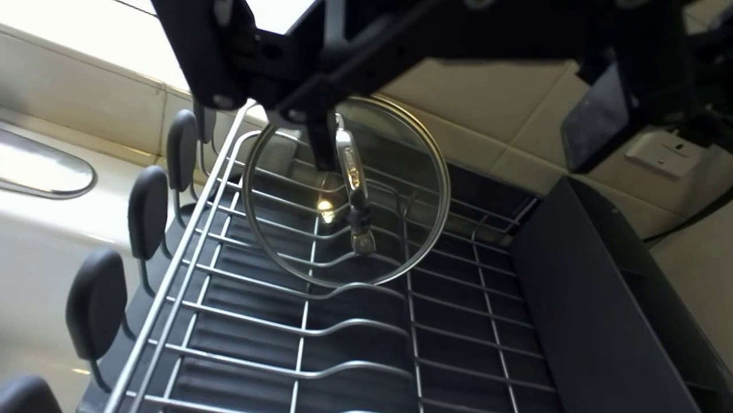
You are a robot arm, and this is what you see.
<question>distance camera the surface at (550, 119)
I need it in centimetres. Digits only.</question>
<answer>51.2</answer>
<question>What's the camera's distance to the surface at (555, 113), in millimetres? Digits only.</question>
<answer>508</answer>
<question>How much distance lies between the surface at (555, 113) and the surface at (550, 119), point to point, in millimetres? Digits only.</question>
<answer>8</answer>
